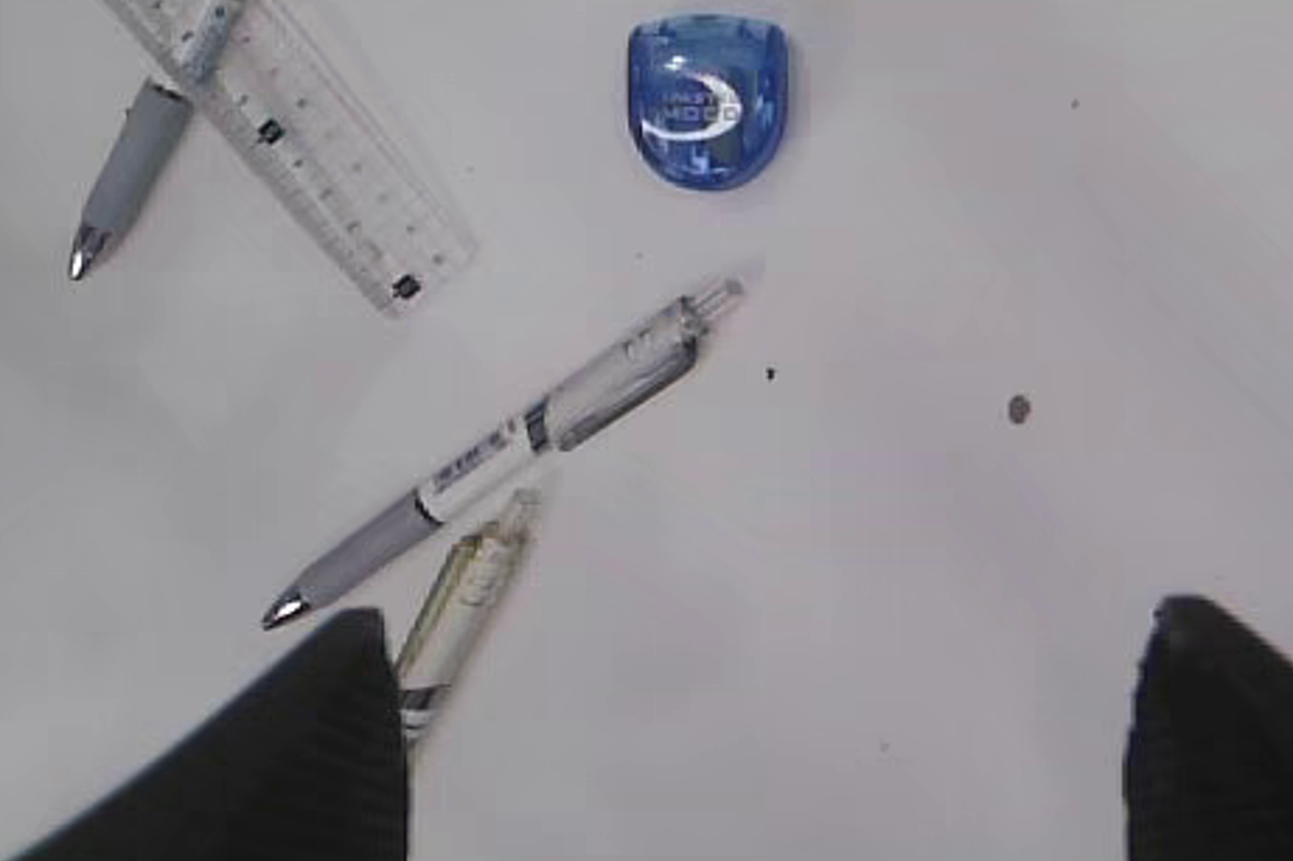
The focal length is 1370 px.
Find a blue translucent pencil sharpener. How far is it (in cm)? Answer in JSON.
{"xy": [705, 71], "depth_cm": 31.4}
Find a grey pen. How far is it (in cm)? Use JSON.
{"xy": [657, 351], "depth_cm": 33.2}
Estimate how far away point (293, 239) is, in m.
0.35
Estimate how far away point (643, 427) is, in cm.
34.2
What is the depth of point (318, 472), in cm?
35.6
